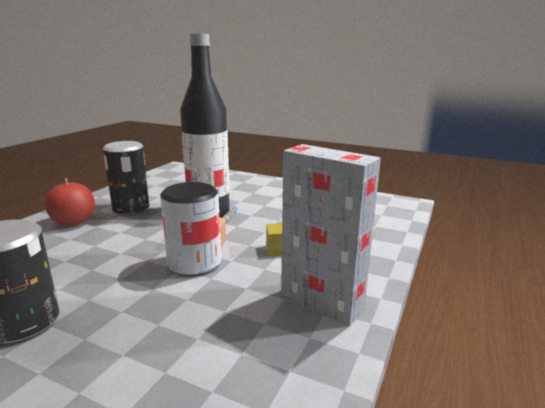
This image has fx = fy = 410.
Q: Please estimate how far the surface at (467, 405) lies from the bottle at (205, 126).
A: 135.9 centimetres
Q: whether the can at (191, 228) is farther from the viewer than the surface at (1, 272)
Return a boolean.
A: True
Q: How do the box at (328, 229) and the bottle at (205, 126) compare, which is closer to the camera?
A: The box
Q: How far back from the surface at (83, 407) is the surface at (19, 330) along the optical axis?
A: 6.8 centimetres
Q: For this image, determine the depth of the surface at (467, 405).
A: 140.9 centimetres
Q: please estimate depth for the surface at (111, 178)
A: 70.6 centimetres
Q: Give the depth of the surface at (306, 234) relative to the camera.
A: 44.8 centimetres
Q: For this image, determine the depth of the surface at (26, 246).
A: 40.0 centimetres
